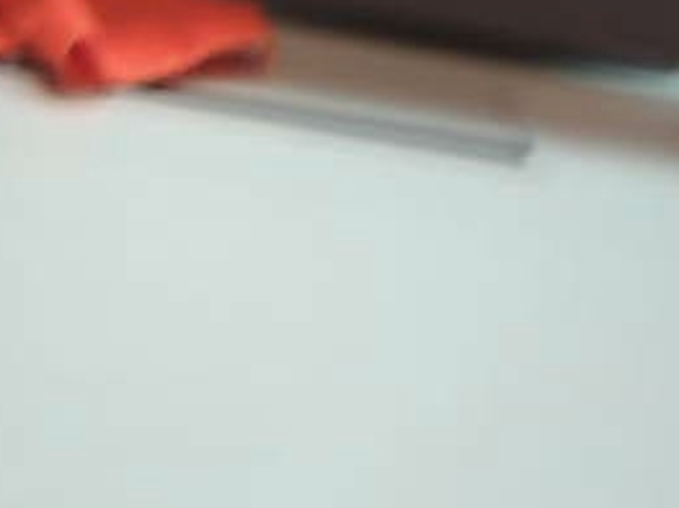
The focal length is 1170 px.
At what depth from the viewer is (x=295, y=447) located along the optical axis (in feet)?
1.280

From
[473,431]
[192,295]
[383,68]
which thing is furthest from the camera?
[383,68]

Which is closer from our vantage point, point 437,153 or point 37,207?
point 37,207

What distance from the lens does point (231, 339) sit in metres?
0.432

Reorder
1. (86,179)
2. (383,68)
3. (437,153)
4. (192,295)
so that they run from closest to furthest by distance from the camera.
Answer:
1. (192,295)
2. (86,179)
3. (437,153)
4. (383,68)

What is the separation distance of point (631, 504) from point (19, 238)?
0.242m

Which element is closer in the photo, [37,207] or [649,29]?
[37,207]

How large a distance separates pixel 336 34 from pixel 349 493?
0.415m

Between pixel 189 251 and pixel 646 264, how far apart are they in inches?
8.64

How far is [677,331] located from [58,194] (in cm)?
26.7

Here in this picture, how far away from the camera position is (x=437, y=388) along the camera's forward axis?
17.29 inches

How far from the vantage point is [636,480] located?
1.383 feet

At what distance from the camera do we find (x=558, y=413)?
0.444 meters

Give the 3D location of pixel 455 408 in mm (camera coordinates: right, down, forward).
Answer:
(41, 55, 431)

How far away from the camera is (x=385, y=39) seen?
29.35 inches

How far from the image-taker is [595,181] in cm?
63.1

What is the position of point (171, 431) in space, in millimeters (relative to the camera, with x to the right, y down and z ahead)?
(-54, 58, 380)

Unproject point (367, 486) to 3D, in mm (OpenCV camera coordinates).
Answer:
(8, 74, 383)

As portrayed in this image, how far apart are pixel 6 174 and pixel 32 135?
0.135ft

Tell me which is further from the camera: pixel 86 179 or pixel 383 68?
pixel 383 68

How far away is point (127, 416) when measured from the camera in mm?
381

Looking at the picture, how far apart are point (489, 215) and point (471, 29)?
203mm

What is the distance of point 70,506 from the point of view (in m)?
0.341
